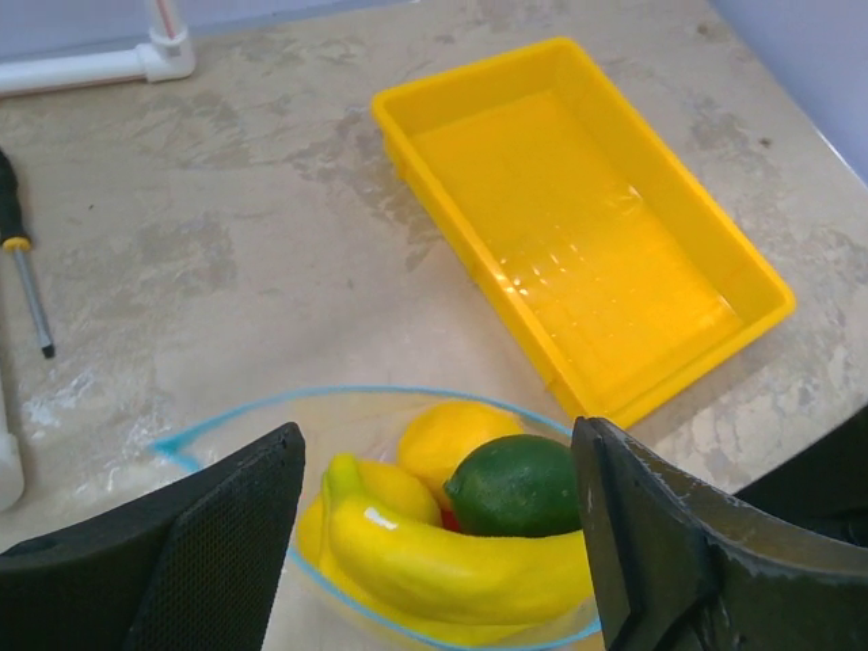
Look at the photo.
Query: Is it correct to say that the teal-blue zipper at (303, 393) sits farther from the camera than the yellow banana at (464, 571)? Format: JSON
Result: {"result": "yes"}
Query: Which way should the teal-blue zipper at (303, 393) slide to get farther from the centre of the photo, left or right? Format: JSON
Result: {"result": "left"}
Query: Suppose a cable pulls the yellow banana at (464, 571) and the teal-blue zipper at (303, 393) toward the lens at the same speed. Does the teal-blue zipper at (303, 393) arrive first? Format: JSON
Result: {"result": "no"}
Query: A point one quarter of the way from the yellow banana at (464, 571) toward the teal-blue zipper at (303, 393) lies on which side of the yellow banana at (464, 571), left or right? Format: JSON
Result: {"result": "left"}
